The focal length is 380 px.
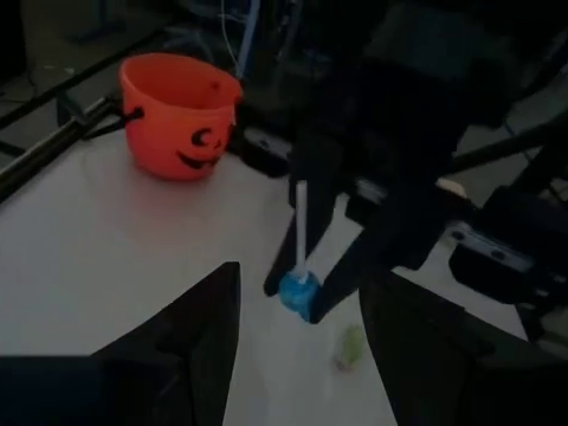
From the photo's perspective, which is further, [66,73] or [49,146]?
[66,73]

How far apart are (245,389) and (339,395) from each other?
10.0cm

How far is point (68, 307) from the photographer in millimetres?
381

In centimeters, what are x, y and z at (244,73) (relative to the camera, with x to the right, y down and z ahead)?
(-31.0, -107.8, 297.0)

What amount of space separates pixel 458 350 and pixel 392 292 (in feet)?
0.079

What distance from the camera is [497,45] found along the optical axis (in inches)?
6.43

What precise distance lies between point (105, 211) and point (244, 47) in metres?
2.722

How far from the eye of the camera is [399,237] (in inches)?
7.47

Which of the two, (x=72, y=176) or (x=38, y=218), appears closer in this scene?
(x=38, y=218)

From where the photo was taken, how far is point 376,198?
0.706 feet

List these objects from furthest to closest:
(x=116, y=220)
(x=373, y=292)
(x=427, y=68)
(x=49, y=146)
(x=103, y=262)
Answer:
(x=49, y=146)
(x=116, y=220)
(x=103, y=262)
(x=427, y=68)
(x=373, y=292)

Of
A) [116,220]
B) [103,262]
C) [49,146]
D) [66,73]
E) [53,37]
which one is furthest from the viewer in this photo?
[53,37]

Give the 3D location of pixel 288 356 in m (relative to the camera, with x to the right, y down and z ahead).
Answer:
(0.004, 0.156, 0.415)

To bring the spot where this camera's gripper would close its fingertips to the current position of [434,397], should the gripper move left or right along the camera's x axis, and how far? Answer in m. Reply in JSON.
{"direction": "right", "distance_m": 0.021}

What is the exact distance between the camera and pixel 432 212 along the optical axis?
181 mm

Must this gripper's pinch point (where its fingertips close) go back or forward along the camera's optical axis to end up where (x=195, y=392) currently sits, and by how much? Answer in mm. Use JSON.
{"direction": "back", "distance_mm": 48}

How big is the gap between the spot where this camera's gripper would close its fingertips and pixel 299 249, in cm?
6.8

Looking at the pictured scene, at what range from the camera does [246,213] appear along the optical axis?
0.576 m

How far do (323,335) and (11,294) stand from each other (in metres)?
0.337

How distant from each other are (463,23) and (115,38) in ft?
11.109

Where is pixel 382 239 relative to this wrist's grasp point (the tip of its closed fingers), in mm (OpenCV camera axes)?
(40, -8, 71)

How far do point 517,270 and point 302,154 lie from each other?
12.3 centimetres

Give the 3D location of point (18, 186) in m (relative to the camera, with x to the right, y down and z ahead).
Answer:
(-0.345, -0.035, 0.481)

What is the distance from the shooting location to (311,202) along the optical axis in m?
0.194

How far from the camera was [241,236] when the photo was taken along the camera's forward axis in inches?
21.07

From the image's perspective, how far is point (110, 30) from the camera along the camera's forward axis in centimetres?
304.9

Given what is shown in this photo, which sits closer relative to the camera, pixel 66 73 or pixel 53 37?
pixel 66 73
